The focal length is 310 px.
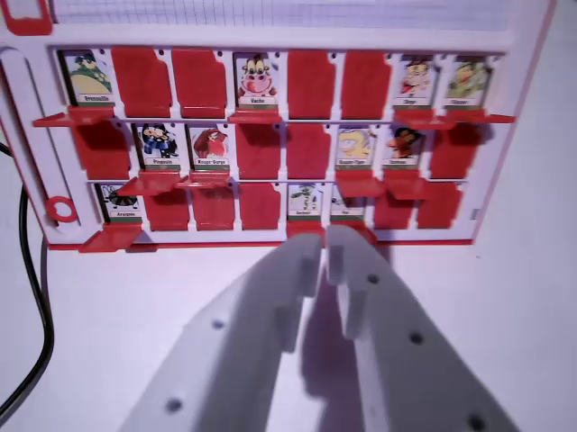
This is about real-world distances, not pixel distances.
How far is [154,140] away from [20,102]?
7.5cm

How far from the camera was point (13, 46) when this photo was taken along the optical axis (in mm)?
167

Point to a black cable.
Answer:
(38, 298)

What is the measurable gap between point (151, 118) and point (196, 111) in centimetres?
2.8

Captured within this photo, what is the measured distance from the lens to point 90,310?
0.726ft

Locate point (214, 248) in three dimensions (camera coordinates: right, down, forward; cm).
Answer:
(-5.8, 3.4, 23.9)

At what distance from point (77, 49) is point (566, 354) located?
36.8 centimetres

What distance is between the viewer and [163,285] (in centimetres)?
22.8

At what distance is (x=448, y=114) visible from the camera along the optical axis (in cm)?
19.0

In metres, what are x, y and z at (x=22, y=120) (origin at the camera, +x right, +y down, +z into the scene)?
(-0.159, -0.050, 0.185)

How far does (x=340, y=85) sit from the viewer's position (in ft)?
0.61

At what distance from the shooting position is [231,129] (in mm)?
195

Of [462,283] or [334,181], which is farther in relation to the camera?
[462,283]

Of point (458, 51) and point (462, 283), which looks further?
point (462, 283)

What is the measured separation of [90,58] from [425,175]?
216 millimetres

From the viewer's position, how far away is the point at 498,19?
6.81 inches

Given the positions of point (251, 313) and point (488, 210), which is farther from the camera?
point (488, 210)

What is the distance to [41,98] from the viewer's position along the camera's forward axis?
0.591ft

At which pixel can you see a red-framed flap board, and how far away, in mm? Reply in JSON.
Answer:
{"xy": [270, 40], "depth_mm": 172}

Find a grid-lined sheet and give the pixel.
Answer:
[270,12]
